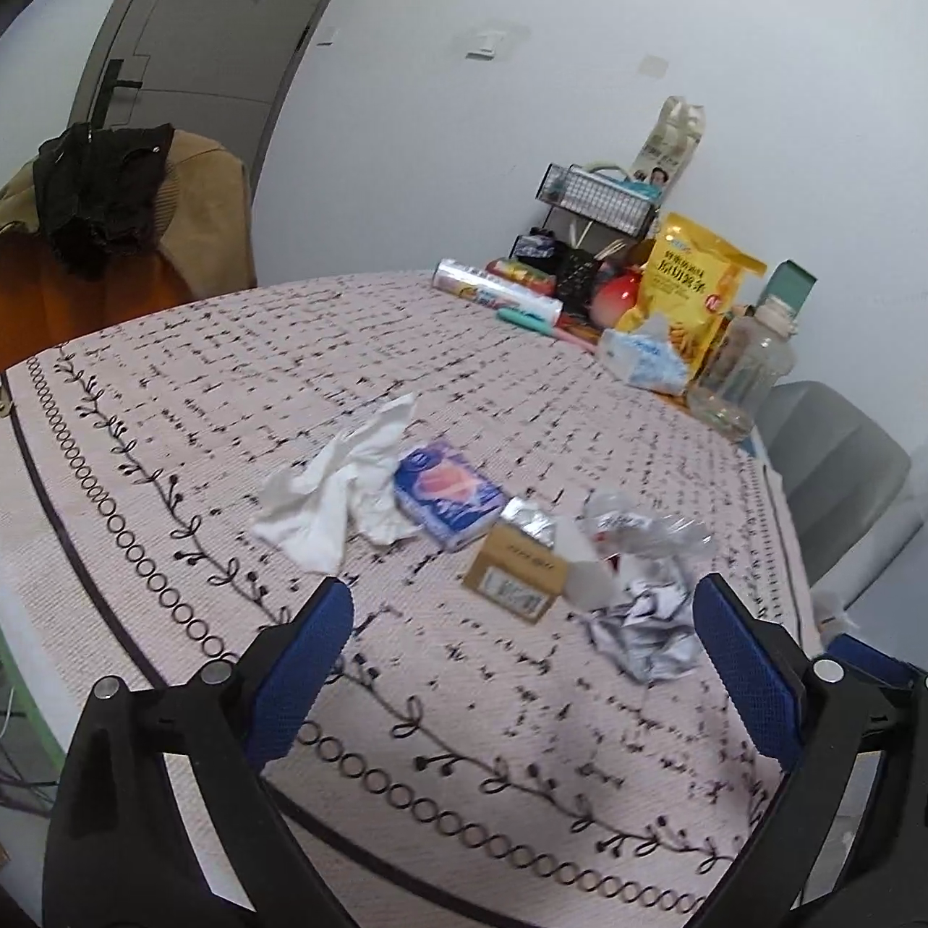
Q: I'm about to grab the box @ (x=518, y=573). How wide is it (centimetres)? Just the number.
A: 4.5
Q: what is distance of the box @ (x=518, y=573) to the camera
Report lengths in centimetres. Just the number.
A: 21.6
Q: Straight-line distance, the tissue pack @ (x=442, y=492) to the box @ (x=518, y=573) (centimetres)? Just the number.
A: 7.0
